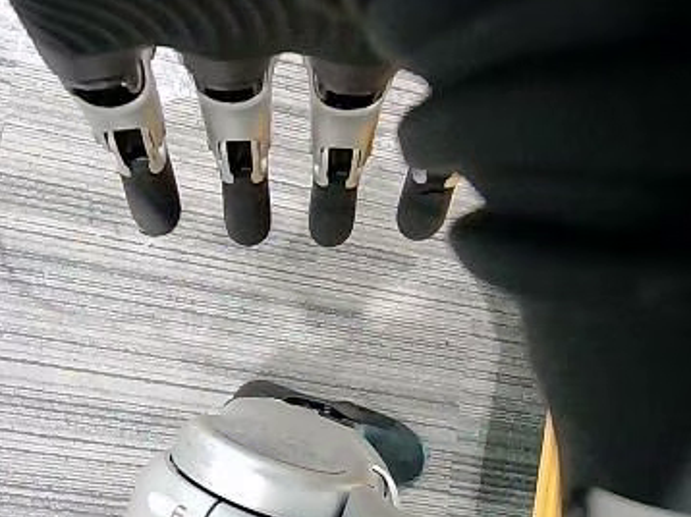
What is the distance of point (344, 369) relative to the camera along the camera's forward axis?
1.721ft

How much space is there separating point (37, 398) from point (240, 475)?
395 millimetres

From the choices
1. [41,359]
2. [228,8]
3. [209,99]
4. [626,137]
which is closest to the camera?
[626,137]

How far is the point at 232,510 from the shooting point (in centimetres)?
16.3

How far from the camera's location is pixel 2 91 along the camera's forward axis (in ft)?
1.659

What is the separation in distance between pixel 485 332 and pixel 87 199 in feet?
1.275

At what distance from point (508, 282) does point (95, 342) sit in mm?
499

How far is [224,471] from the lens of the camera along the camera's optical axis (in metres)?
0.169

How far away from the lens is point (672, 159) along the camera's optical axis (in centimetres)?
5.0

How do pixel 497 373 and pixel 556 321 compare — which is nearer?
pixel 556 321

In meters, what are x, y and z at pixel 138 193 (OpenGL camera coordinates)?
(-0.059, 0.018, -0.164)

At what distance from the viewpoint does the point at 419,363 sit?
1.775ft

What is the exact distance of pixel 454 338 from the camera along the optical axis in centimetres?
55.4

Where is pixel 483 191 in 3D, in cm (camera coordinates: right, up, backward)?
(1.4, 0.7, -6.4)

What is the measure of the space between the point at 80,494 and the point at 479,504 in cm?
36.3

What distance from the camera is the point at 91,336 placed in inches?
19.46

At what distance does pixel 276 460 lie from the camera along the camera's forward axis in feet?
0.573

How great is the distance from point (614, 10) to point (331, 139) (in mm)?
119

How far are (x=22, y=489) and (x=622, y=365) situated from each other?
1.801 ft

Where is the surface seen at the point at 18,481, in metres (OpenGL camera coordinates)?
(-0.286, -0.194, -0.468)

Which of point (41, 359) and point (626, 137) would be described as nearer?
point (626, 137)

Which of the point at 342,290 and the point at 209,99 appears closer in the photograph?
the point at 209,99

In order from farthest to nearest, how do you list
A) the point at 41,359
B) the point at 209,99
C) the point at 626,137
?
the point at 41,359 > the point at 209,99 > the point at 626,137
